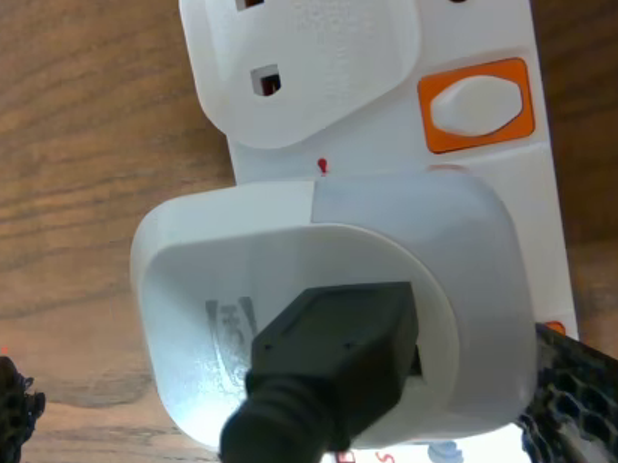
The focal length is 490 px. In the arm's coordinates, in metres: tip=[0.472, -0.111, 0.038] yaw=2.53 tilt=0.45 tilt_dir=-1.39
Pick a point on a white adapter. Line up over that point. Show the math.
White adapter: pixel (362, 44)
Spot straight below the gripper: (247, 382)
Offset right in the image ≈ 0.018 m
Offset up in the image ≈ 0.066 m
Image right, in the arm's axes = (cos(yaw), sin(yaw)) = (cos(2.53), sin(2.53)) = (-0.819, 0.574)
Image up, in the arm's axes = (-sin(yaw), cos(yaw)) = (-0.574, -0.819)
Move = offset right × image right + offset up × image up = 0.018 × (-0.819, 0.574) + 0.066 × (-0.574, -0.819) = (-0.053, -0.044) m
Goal = tip + move = (0.472, -0.111) + (-0.053, -0.044) = (0.419, -0.155) m
Distance to move = √((-0.053)² + (-0.044)²) = 0.069 m
Lined up before the move (within 0.02 m)? 0.069 ≥ 0.02, so no
